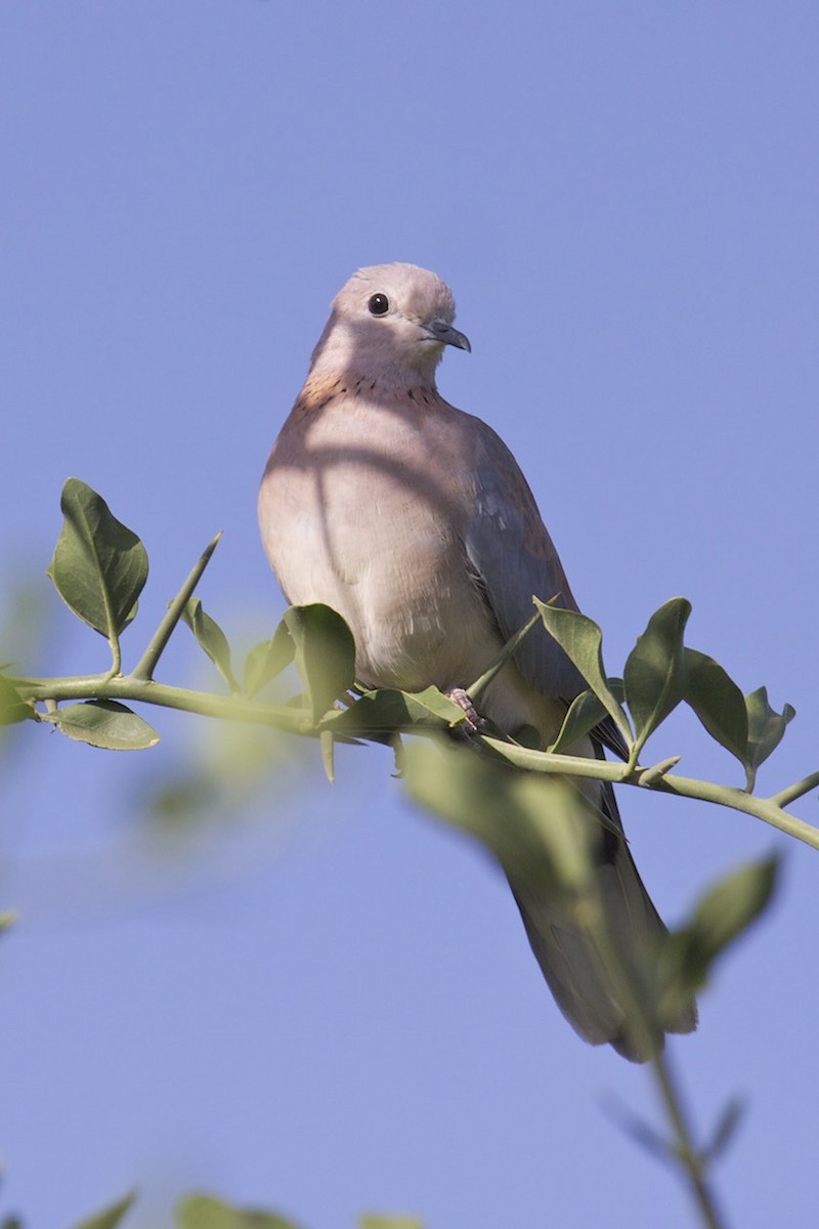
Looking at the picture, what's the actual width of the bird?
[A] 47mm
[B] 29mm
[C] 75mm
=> [C] 75mm
